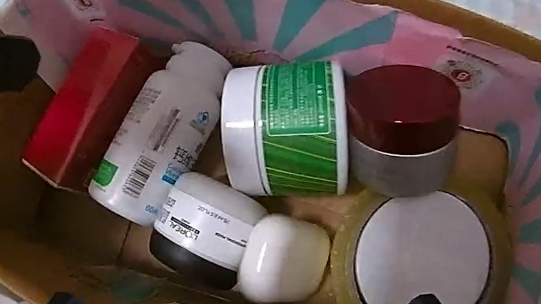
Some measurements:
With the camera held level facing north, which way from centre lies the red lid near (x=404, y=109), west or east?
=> east
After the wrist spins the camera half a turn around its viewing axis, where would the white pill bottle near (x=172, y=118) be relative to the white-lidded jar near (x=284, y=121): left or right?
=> right
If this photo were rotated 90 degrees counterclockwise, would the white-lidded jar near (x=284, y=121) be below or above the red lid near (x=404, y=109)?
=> below
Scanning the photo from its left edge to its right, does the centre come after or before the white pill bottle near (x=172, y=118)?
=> after
